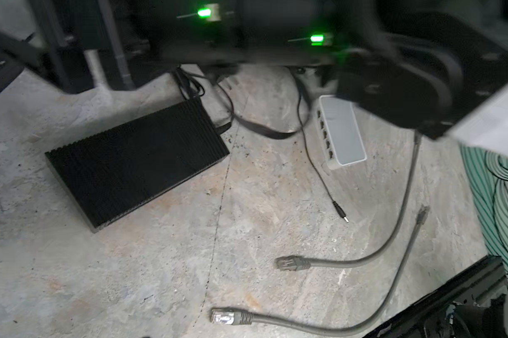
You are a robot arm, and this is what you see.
The segment joining the white switch seen at x=342, y=131 and the plug seen at x=340, y=212 has a length of 114 millimeters.
Physically, the black box seen at x=138, y=162 is about 141 millimeters in length.
The plug seen at x=340, y=212 appears at a camera distance of 415 millimeters.
